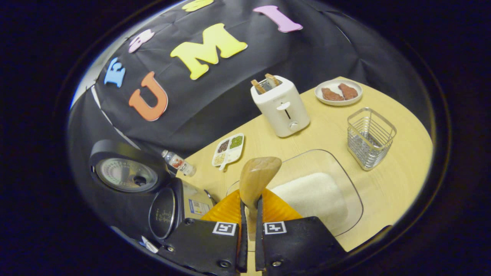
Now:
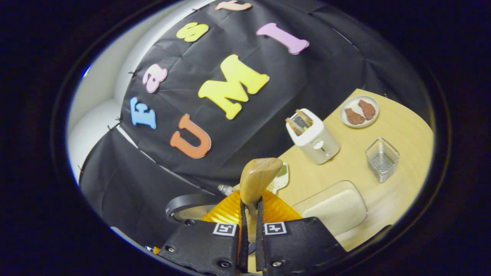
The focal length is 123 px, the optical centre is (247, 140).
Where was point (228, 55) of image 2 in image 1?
[216, 23]
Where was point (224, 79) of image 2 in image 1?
[201, 42]
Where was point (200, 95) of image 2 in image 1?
[172, 54]
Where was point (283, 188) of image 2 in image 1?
[234, 163]
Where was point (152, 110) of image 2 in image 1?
[123, 68]
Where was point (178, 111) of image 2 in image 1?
[146, 69]
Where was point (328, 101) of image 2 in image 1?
[306, 81]
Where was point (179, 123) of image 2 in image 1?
[143, 80]
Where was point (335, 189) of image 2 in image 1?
[299, 169]
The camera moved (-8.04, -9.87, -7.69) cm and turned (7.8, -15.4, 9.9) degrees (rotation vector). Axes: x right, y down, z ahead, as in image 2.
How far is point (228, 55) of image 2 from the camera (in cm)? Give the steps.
Match in image 1: (216, 23)
Lens distortion: too large to triangulate
Estimated depth ≈ 54.1 cm
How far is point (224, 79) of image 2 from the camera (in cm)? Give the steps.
Match in image 1: (201, 42)
Lens distortion: too large to triangulate
Estimated depth ≈ 62.1 cm
